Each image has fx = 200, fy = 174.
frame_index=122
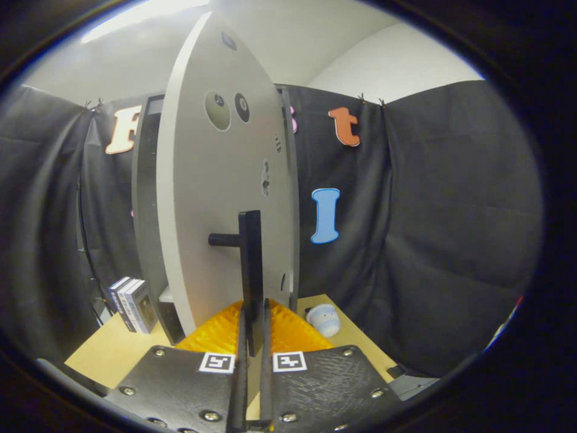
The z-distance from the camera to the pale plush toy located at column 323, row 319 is 68.7 cm.
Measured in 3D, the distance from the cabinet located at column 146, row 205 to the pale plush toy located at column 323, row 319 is 76.9 cm.
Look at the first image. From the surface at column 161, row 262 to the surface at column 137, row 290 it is 29.3 cm.
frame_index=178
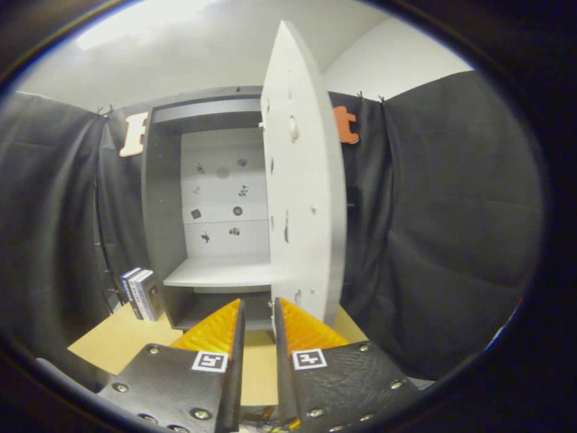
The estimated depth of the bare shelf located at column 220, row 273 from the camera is 56.7 cm.
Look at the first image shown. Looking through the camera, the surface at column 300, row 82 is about 203.7 cm away.
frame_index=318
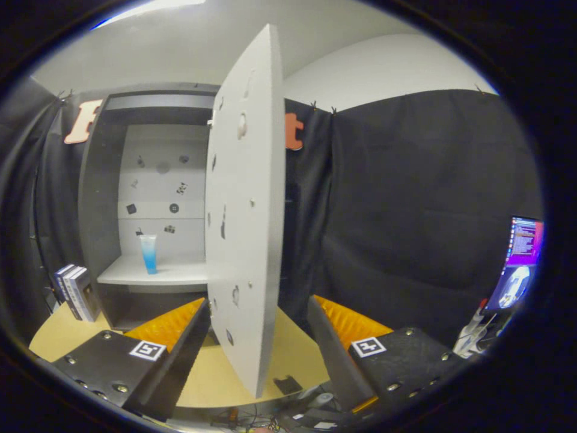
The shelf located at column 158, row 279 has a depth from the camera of 42.1 cm.
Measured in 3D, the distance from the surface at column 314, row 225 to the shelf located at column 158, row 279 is 97.1 cm.
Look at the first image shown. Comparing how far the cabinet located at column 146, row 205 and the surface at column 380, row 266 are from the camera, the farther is the surface at column 380, row 266.
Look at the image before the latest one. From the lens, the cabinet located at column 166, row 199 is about 56.2 cm away.
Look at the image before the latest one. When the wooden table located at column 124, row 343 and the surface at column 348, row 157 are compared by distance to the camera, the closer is the wooden table located at column 124, row 343.
